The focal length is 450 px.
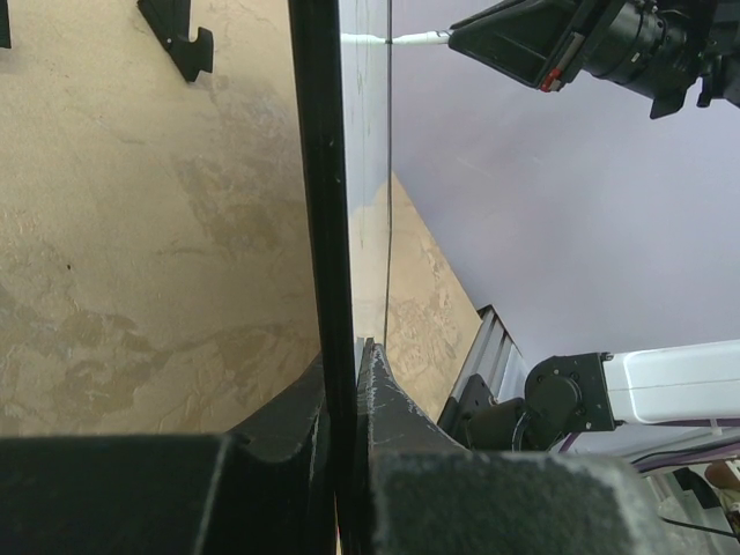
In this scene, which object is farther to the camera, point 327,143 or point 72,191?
point 72,191

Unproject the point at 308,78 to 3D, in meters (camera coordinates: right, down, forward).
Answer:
(-0.010, -0.029, 0.065)

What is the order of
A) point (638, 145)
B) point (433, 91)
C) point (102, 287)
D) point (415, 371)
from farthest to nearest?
point (433, 91) → point (638, 145) → point (415, 371) → point (102, 287)

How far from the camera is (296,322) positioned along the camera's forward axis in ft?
1.099

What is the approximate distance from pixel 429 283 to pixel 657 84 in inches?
12.16

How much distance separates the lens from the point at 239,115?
15.67 inches

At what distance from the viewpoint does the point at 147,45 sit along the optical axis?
13.36 inches

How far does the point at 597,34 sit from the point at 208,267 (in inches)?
13.14

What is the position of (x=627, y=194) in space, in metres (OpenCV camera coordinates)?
(0.330, -0.114, 0.590)

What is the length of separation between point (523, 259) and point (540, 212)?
0.074 meters

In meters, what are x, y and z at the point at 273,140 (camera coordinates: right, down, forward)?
(-0.098, -0.133, 0.424)

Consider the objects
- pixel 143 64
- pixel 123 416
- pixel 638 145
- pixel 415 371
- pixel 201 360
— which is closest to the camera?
pixel 123 416

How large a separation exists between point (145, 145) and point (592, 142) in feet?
1.741

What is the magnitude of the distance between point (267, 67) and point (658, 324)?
1.989ft

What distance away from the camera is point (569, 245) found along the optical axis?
63.5 centimetres

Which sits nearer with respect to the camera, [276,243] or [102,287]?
[102,287]

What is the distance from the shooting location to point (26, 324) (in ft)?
0.630

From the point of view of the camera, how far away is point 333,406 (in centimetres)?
8.9

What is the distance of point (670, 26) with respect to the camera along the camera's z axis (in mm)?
355

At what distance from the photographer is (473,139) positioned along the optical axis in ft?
2.078

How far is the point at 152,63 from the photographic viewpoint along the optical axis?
1.096 feet

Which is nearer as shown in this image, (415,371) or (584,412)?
(584,412)

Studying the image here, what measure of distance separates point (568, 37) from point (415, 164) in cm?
33.9
